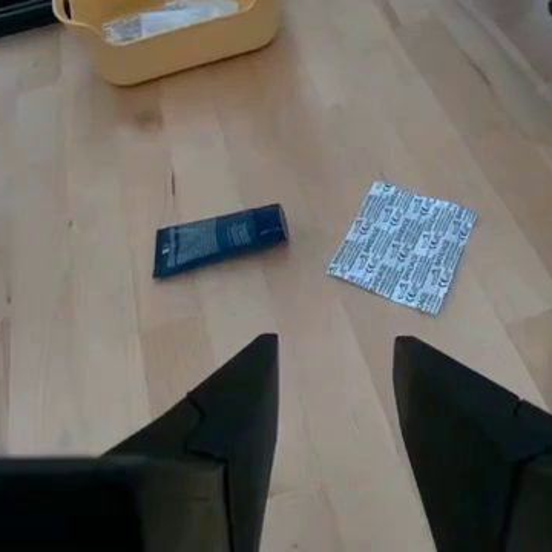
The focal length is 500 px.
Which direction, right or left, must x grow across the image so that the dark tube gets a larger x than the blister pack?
left
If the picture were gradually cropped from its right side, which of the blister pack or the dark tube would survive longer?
the dark tube
